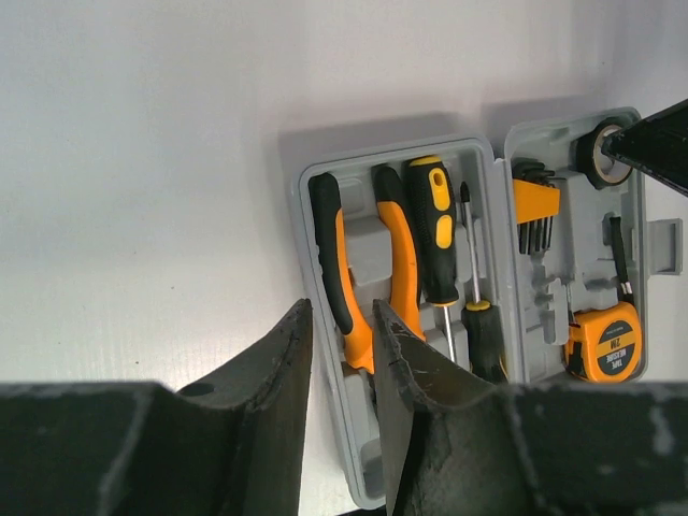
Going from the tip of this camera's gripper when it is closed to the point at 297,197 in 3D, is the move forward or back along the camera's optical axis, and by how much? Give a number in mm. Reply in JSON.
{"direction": "forward", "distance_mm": 52}

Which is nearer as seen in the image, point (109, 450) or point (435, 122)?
point (109, 450)

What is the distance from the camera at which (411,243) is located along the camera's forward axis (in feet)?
0.737

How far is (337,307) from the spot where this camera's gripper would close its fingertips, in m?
0.065

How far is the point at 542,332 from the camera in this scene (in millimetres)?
289

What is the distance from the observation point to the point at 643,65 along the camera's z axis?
0.308 meters

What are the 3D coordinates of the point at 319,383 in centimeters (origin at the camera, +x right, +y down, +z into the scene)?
(-1.6, 7.1, 24.0)

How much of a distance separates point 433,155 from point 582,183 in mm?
117

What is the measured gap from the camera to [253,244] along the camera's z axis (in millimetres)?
217

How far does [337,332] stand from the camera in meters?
0.221

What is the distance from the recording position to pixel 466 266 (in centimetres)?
24.8

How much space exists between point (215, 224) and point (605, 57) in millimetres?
291

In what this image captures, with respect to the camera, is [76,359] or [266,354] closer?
[266,354]

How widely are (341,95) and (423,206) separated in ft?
0.244

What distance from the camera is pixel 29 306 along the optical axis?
0.183m

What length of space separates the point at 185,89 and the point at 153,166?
39 millimetres

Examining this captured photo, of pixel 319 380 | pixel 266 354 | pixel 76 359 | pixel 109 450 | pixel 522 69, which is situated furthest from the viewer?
pixel 522 69

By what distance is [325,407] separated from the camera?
24.3 centimetres

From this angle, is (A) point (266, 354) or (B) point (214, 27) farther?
(B) point (214, 27)

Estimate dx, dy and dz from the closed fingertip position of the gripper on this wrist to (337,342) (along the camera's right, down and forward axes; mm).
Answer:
(-3, 25, 69)

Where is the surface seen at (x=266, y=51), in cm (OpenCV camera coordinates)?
(-4.0, -10.3, 20.7)

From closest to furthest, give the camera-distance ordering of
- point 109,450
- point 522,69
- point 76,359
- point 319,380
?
1. point 109,450
2. point 76,359
3. point 319,380
4. point 522,69

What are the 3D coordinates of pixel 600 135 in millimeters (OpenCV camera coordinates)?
(166, -80, 271)

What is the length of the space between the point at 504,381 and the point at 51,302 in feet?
0.818

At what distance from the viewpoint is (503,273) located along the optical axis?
25.2 centimetres

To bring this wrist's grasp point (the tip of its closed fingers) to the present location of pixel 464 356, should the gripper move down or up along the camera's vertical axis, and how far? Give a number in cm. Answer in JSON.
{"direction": "down", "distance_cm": 4.1}

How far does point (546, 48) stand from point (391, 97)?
0.122 m
